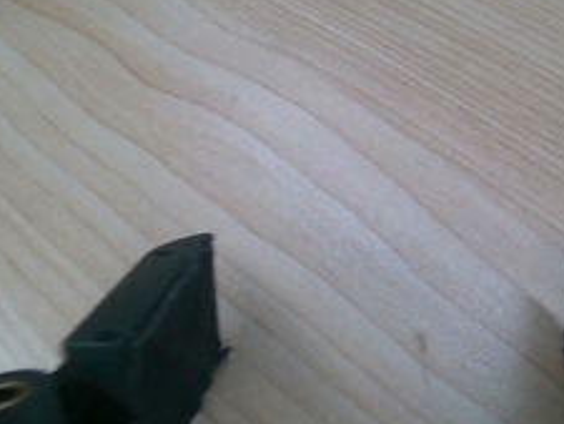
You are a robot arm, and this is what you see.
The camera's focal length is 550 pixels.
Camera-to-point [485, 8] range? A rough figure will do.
151 mm.
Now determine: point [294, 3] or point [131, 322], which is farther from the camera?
Point [294, 3].
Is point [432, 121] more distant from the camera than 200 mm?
No.
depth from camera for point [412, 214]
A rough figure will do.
117 mm.
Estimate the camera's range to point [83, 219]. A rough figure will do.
125 mm.
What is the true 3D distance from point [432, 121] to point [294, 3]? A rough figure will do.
57 mm.
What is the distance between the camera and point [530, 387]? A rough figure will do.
95 mm.
